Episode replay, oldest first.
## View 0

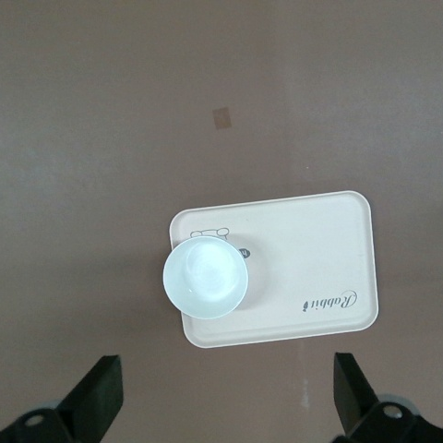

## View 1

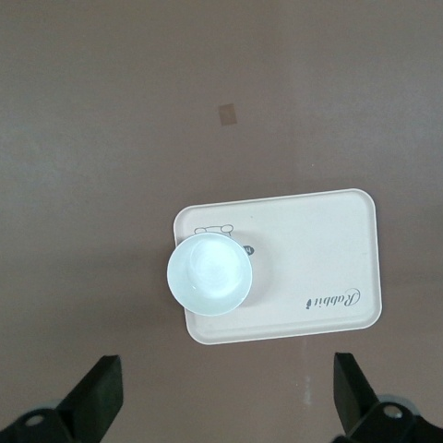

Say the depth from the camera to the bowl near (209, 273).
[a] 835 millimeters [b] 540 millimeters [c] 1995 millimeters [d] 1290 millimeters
b

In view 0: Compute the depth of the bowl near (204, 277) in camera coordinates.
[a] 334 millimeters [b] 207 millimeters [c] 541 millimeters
c

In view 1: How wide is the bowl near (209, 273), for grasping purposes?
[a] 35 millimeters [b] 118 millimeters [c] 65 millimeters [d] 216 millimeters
b

